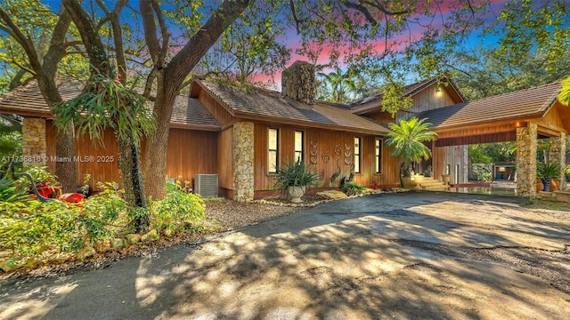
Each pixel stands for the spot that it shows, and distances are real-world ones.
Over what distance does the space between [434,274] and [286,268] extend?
1.65 metres

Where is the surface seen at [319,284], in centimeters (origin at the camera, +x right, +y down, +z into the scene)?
(35, 128, 246)

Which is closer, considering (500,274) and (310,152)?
(500,274)

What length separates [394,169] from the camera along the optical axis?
12211mm

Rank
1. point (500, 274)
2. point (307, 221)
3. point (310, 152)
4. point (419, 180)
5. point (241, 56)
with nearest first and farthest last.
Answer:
point (500, 274)
point (307, 221)
point (241, 56)
point (310, 152)
point (419, 180)

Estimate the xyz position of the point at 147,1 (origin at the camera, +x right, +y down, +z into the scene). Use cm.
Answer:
(-334, -386, 577)

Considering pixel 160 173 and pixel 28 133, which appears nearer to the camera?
pixel 160 173

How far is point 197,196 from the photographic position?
4.77 metres

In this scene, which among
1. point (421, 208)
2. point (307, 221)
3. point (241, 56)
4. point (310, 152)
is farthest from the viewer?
point (310, 152)

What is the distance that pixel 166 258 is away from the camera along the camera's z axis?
129 inches

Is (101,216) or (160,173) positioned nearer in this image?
(101,216)

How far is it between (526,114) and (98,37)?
39.9 ft

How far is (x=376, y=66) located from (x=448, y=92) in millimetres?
12106

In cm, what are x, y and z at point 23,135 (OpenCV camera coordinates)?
(-735, -69, 668)

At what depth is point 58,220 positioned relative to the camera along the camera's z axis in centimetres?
303

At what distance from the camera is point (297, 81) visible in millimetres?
11641

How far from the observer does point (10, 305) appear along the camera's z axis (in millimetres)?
2189

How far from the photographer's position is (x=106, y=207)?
11.2 ft

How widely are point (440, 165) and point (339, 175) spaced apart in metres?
7.70

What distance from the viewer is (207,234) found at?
4375 mm

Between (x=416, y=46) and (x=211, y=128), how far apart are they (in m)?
7.31

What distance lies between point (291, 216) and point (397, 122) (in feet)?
34.7

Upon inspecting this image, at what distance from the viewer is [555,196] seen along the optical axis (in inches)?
337
